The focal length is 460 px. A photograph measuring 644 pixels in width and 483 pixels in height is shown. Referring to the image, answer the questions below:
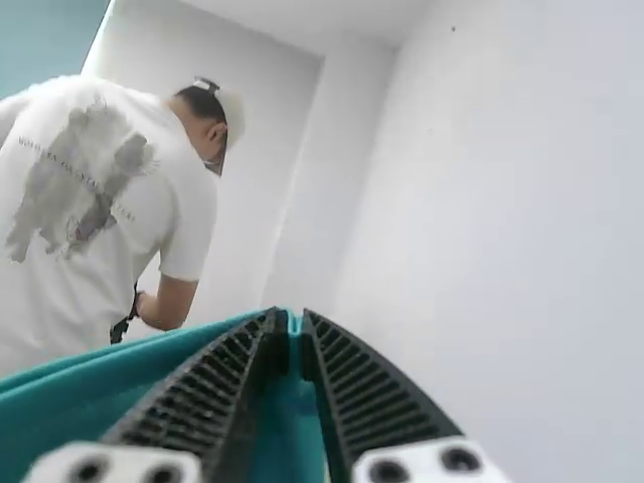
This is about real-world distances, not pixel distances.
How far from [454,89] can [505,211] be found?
0.398 meters

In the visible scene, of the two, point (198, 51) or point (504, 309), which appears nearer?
point (504, 309)

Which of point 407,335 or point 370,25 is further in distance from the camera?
point 370,25

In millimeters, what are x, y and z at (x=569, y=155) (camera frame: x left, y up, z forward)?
(-304, 96, 554)

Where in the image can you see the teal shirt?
[111,403]

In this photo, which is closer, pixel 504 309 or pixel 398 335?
pixel 504 309

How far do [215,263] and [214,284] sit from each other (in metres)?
0.073

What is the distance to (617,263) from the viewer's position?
443 mm

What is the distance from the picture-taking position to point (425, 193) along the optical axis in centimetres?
95.0

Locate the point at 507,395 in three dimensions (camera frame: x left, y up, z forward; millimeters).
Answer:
(-228, -192, 548)

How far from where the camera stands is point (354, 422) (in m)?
0.086

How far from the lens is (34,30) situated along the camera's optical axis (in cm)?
158.3

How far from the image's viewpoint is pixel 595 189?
498 mm

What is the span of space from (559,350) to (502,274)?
15.2cm

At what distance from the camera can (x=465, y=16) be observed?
995 mm

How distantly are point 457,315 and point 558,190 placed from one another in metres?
0.243

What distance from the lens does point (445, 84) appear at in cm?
100.2

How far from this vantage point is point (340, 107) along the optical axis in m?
1.480
